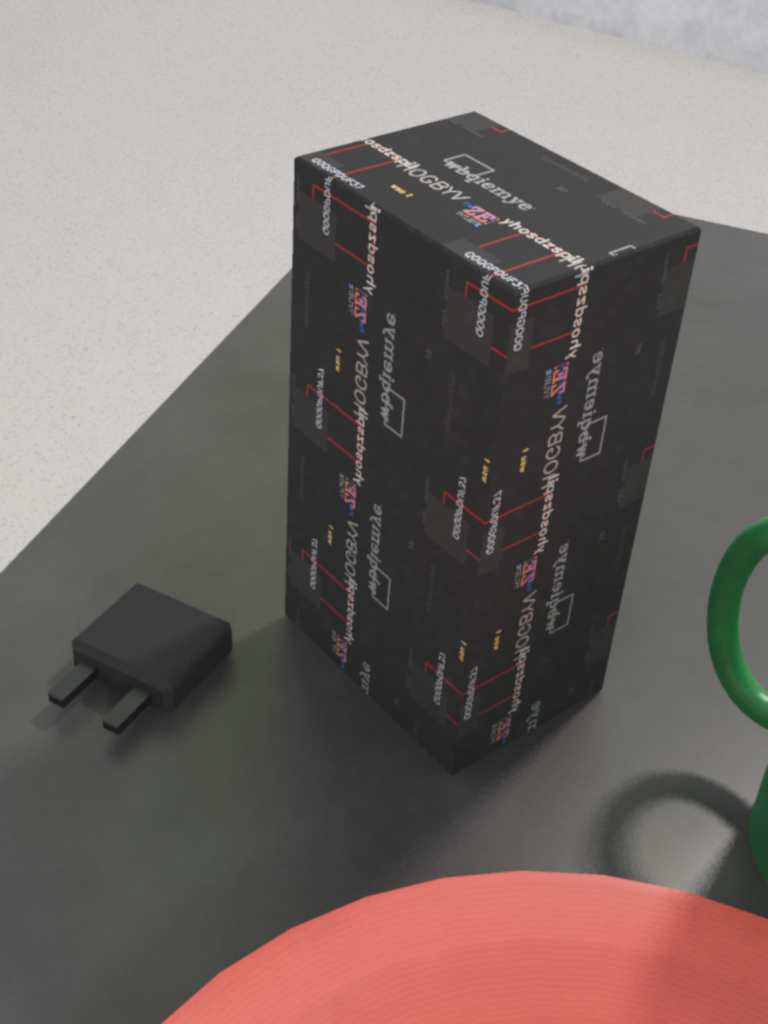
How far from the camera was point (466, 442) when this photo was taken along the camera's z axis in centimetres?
37.5

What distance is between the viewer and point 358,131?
114.59 inches

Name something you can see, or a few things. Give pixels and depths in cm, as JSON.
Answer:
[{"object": "plug", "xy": [145, 654], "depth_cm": 45.9}]

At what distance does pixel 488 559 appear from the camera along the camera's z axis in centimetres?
39.2

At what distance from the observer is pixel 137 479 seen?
55.9 cm

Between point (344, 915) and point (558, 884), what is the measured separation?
0.061 metres

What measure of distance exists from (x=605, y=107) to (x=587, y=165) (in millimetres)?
329

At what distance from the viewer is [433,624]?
42.1 centimetres

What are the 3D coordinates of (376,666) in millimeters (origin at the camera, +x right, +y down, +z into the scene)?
(-2, 51, 459)

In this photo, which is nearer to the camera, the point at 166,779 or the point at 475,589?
the point at 475,589

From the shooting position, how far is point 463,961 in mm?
375

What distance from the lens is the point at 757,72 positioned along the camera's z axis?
3.332m

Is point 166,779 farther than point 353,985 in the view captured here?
Yes

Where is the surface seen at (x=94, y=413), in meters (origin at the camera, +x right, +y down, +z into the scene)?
(-0.422, -0.144, 2.035)

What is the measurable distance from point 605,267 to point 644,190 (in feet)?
8.255

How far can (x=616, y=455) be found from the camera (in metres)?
0.406

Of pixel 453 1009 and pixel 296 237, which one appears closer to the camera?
pixel 453 1009

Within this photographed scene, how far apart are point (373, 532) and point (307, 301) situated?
73 millimetres
